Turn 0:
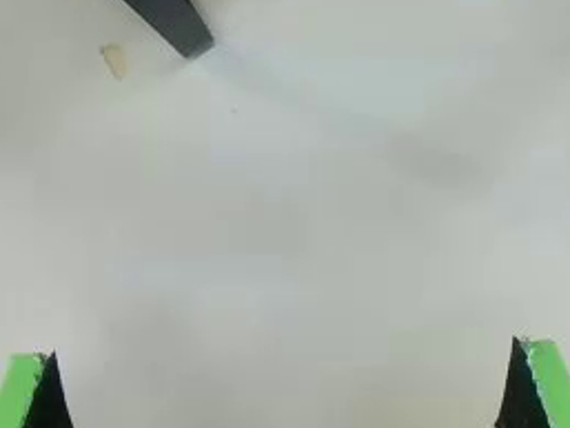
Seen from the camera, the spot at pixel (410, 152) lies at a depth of 24.0 centimeters.
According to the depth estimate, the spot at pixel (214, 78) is 24.7 centimeters from the camera.
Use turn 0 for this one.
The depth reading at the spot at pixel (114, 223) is 24.9 centimeters.
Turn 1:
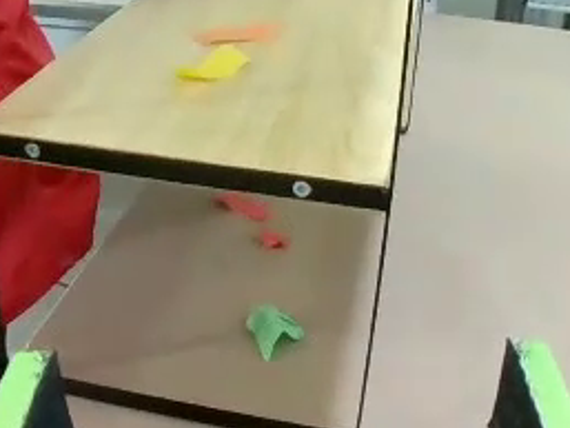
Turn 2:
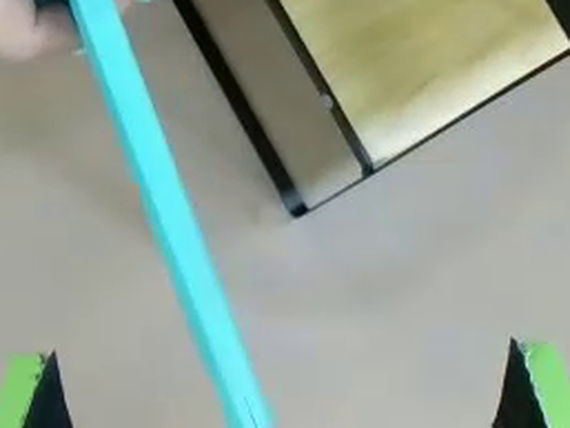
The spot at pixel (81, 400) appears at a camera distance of 46.7 centimeters.
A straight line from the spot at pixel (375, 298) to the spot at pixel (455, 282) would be 5.6 centimeters long.
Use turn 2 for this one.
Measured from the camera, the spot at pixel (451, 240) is 52.7 centimeters away.
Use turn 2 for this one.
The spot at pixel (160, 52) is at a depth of 50.6 centimeters.
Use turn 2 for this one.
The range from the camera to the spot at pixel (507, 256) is 53.4 centimeters.
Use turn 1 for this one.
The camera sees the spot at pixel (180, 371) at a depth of 46.8 centimeters.
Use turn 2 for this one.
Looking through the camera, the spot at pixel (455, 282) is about 52.4 centimeters away.
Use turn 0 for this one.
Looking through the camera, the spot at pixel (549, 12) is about 23.7 centimeters away.
